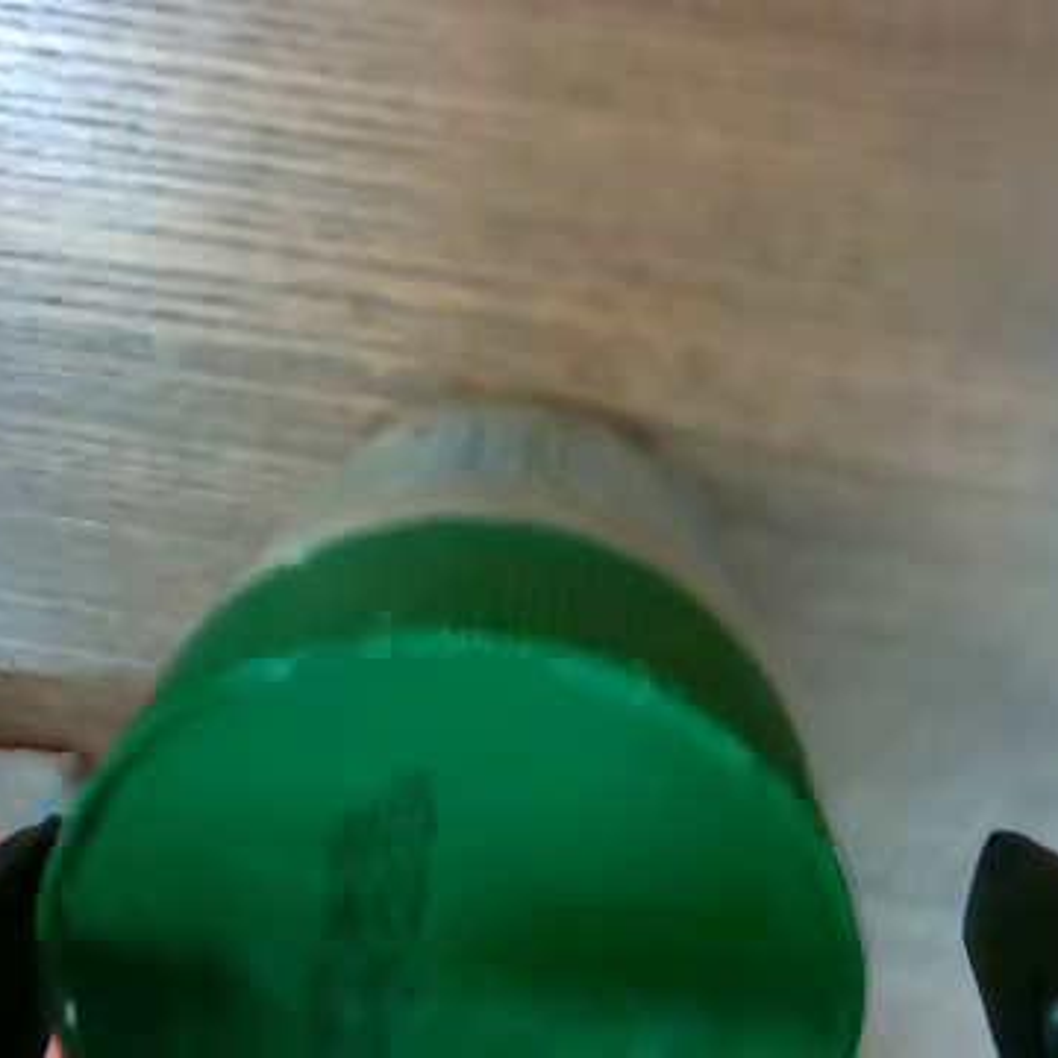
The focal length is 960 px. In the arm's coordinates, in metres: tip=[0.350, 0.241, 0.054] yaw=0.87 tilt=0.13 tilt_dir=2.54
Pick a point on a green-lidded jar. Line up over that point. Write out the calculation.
Green-lidded jar: at (445, 794)
Where the gripper would land: (520, 877)
Offset right in the image ≈ -0.005 m
Offset up in the image ≈ 0.022 m
Image right, in the arm's axes = (cos(yaw), sin(yaw)) = (cos(0.87), sin(0.87)) = (0.645, 0.764)
Image up, in the arm's axes = (-sin(yaw), cos(yaw)) = (-0.764, 0.645)
Move = offset right * image right + offset up * image up = -0.005 * (0.645, 0.764) + 0.022 * (-0.764, 0.645) = (-0.020, 0.010) m
New position = tip + move = (0.350, 0.241) + (-0.020, 0.010) = (0.330, 0.251) m
Distance to move = sqrt((-0.020)^2 + 0.010^2) = 0.022 m
Lined up to begin with (within 0.02 m)? 0.022 >= 0.02, so no
